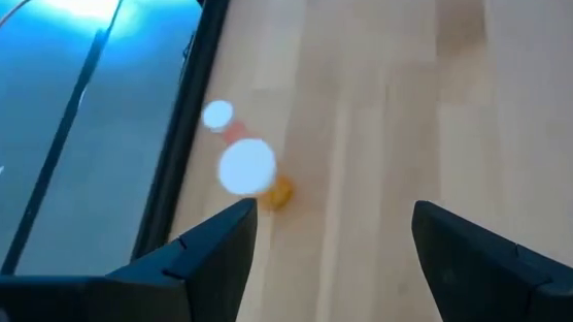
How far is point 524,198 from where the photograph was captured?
0.252 meters

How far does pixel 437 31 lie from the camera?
1.074ft

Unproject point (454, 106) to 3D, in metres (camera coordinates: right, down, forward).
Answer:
(0.153, -0.049, 0.294)

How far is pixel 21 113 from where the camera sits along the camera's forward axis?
1.714 m

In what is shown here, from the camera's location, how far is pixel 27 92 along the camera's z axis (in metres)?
1.760

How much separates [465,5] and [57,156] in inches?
67.64

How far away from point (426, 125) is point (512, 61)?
0.338 ft

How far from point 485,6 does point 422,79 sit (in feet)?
0.352

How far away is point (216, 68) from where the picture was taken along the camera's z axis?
1.252ft

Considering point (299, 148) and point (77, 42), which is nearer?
point (299, 148)

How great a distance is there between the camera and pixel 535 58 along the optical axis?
29.1 centimetres

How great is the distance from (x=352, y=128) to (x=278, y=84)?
3.77 inches

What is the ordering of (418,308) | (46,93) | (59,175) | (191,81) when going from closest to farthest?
(418,308), (191,81), (59,175), (46,93)

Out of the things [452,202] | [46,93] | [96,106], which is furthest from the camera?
[46,93]

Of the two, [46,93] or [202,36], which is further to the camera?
[46,93]

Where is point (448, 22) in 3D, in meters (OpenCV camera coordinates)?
(0.166, -0.141, 0.328)

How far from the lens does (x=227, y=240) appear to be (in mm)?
77

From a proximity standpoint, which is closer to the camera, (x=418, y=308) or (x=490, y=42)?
(x=418, y=308)

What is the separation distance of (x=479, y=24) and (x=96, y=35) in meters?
1.968

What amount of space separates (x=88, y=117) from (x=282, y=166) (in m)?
1.579

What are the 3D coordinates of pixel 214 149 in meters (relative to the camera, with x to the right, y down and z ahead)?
(-0.072, -0.012, 0.343)

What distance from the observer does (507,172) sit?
10.31 inches

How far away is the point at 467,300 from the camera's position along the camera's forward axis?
0.074 metres
